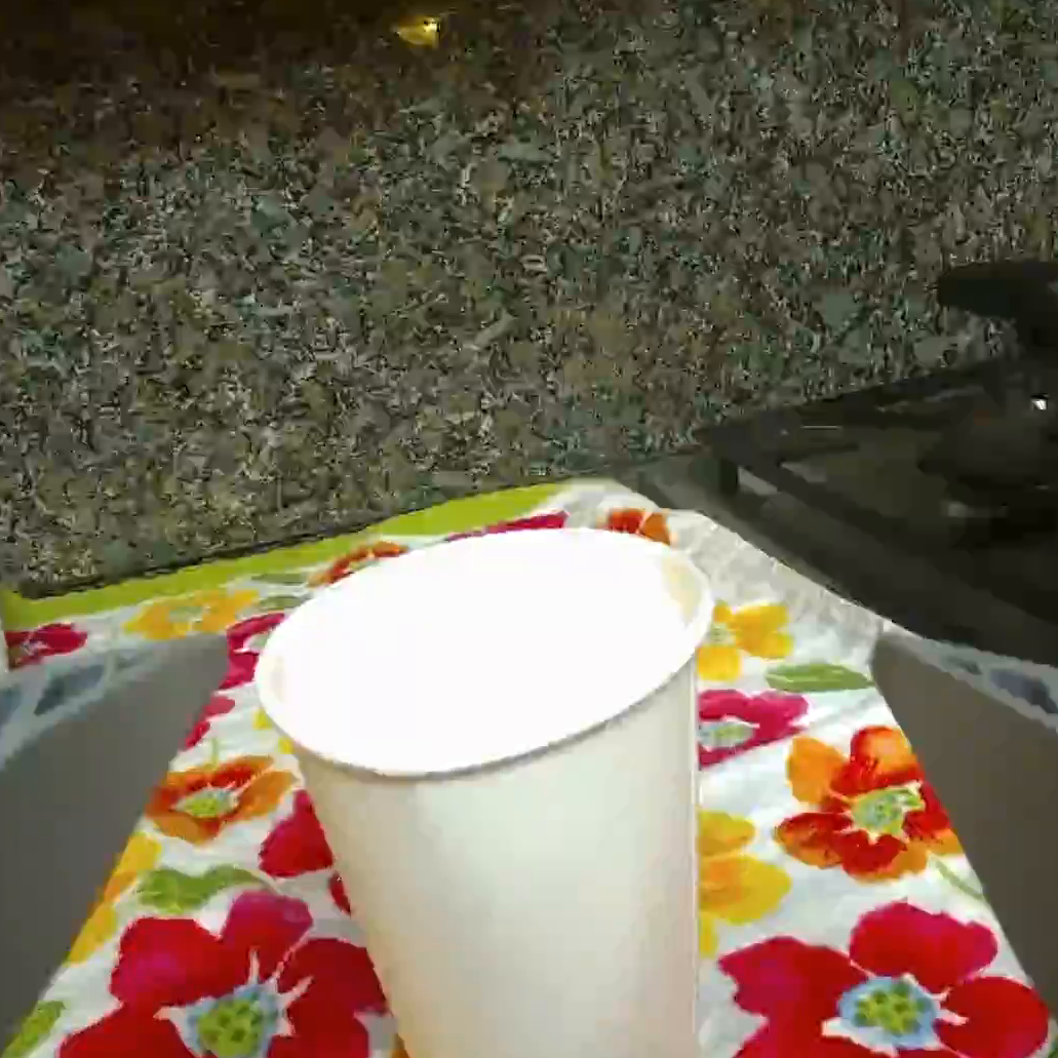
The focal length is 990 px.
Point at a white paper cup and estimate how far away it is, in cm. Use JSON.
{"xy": [478, 705], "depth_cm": 21.1}
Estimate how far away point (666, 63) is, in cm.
64.0
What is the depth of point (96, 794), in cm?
8.8
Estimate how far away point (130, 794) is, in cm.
9.3
